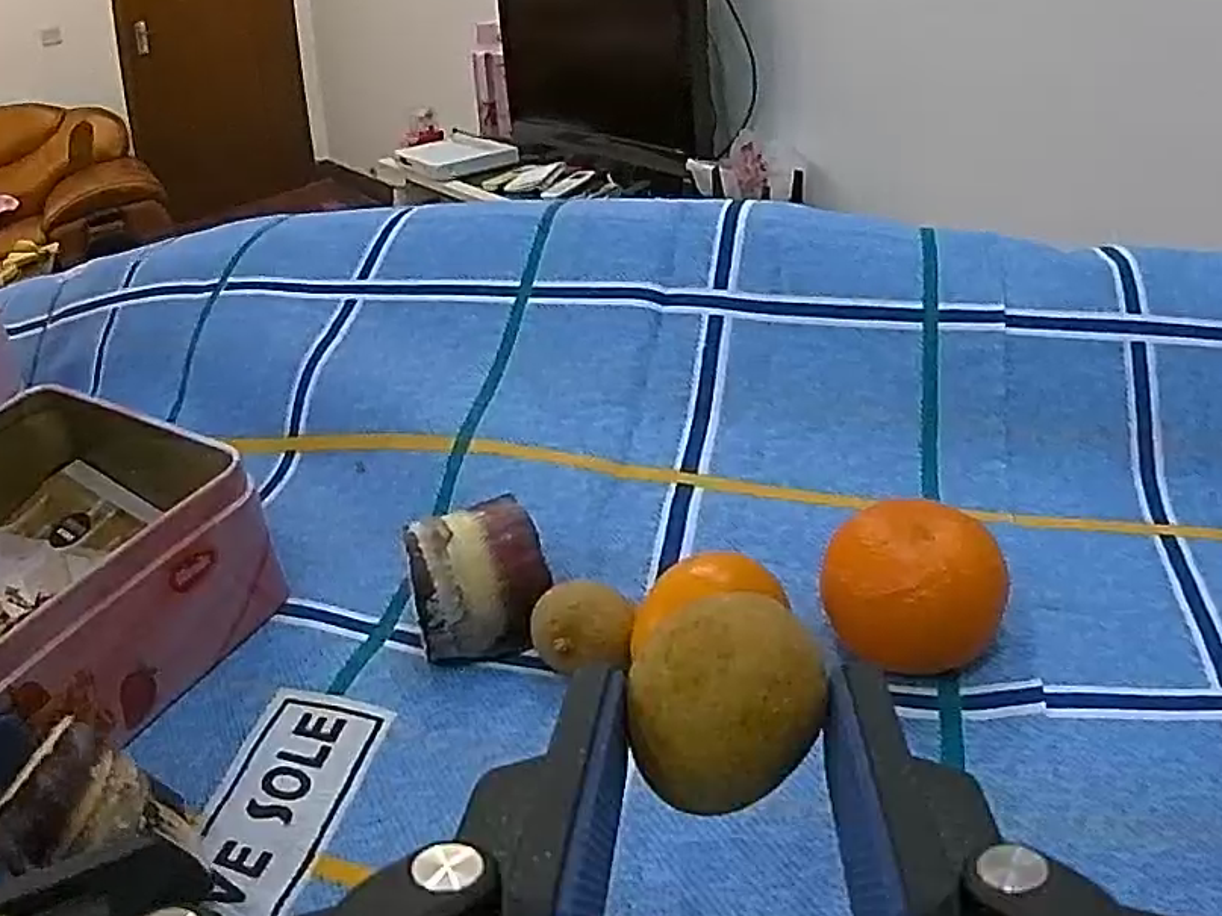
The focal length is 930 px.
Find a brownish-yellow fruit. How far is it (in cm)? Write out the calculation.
Pixel: (727, 682)
Edge pixels: (727, 592), (727, 812)
Size in pixels = 812 - 592 = 220 px
Real size ≈ 2.8 cm
Depth = focal length * real size / size in pixels = 930 * 2.8 / 220 = 11.8 cm
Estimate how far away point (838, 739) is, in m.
0.109
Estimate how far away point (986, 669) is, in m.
0.224
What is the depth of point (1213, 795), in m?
0.179
